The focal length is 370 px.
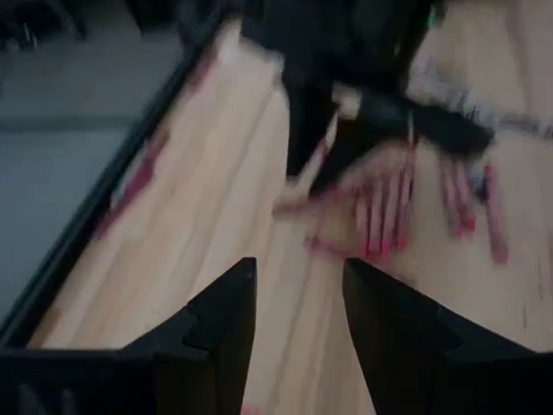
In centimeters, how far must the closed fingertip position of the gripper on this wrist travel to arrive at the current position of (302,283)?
17.5

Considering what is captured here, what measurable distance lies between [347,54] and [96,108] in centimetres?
248.1

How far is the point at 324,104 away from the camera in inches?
10.52

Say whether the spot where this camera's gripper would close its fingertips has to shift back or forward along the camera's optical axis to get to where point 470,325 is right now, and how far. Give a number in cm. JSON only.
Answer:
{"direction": "back", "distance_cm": 4.3}

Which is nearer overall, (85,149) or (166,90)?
(166,90)

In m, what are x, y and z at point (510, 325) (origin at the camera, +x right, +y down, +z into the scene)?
(0.143, 0.072, 0.227)

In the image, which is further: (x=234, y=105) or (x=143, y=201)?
(x=234, y=105)

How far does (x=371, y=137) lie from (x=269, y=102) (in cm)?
22.2

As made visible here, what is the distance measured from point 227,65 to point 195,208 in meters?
0.246

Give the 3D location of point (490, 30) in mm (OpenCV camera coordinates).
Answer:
(233, -193, 408)

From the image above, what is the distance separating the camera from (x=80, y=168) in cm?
195.8

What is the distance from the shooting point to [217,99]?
46.1 centimetres

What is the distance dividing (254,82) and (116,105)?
6.870 ft

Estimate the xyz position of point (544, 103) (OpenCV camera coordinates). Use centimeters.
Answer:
(23.5, -9.1, 32.7)

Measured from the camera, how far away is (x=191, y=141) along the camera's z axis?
423 mm

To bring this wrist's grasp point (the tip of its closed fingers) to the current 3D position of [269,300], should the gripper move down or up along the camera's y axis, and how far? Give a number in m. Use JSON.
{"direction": "down", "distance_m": 0.049}

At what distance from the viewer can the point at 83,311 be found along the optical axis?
315 mm

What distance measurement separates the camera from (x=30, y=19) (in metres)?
3.137

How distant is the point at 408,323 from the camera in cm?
6.8

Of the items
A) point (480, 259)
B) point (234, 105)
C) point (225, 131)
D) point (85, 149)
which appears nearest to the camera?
point (480, 259)

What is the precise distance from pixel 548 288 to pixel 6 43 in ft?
13.788

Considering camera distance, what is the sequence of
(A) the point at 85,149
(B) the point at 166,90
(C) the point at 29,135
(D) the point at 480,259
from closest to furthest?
1. (D) the point at 480,259
2. (B) the point at 166,90
3. (A) the point at 85,149
4. (C) the point at 29,135

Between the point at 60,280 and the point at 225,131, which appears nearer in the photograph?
the point at 60,280

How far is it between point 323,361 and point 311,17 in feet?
0.665

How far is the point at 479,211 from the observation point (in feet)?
0.912

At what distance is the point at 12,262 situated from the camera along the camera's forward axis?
5.378ft

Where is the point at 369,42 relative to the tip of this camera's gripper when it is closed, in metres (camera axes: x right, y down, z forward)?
(0.038, -0.104, 0.080)
